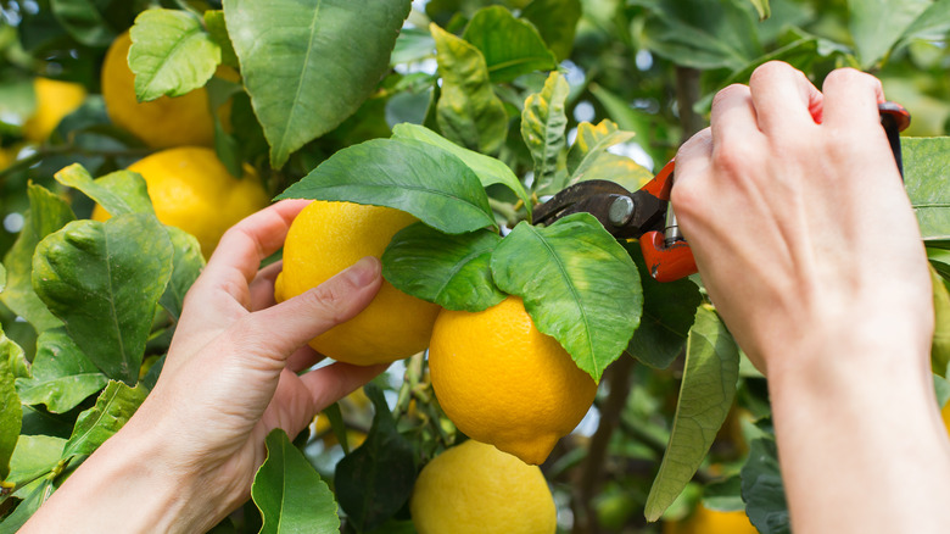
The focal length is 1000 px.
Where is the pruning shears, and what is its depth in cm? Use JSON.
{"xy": [658, 209], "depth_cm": 43.0}
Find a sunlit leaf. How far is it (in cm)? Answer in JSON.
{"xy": [402, 183], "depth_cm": 40.2}
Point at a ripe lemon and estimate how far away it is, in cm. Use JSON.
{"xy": [196, 193], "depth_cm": 57.0}
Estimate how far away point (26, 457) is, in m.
0.455
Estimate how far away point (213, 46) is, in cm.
53.2
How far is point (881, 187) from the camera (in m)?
0.348
